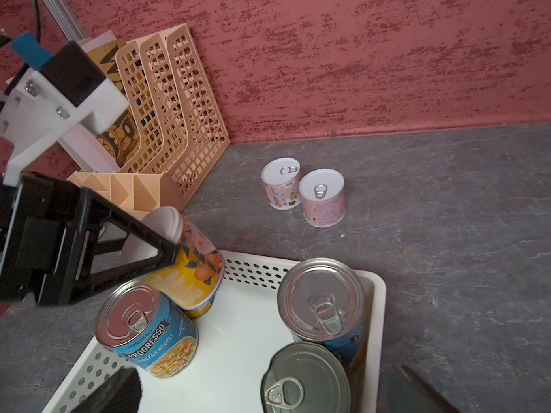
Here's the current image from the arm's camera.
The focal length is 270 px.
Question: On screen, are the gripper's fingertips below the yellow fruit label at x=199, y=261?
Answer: yes

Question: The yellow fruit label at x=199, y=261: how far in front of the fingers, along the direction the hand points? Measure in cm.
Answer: 14.2cm

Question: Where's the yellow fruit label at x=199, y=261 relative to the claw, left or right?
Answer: left

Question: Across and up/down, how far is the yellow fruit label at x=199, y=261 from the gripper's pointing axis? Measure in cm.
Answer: 5.5cm to the left; 4.2cm down

